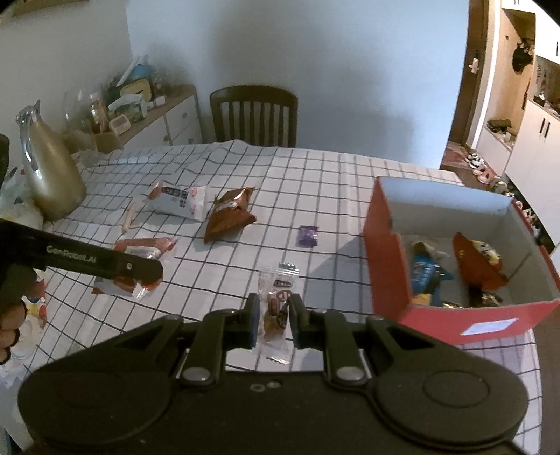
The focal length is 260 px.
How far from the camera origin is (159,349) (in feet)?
0.215

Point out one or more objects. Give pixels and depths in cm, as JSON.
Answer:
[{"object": "blue packet", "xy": [425, 271], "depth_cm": 30.5}, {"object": "orange-brown bag", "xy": [480, 266], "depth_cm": 27.8}, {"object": "bench", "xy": [315, 196], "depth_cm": 48.2}, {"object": "pale sausage stick", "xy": [129, 218], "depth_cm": 45.1}]

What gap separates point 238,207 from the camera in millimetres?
401

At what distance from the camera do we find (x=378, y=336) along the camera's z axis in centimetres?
7.6

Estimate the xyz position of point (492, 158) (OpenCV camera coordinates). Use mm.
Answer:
(2220, -818, 1865)

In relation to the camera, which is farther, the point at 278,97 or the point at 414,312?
the point at 278,97

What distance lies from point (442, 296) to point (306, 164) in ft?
1.299

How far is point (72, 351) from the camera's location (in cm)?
26.4

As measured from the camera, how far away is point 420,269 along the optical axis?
31.1 centimetres

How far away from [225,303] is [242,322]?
24.1cm

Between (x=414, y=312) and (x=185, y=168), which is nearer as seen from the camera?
(x=414, y=312)

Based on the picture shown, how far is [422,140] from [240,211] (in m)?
1.136

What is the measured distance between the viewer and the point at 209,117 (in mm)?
1212

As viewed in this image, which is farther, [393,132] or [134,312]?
[393,132]

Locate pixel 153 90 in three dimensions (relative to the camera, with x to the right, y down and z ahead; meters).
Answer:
(-0.566, -0.691, 0.982)

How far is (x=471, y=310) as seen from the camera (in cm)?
18.8

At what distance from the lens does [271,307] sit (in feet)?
0.447

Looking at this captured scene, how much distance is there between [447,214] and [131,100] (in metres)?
1.052
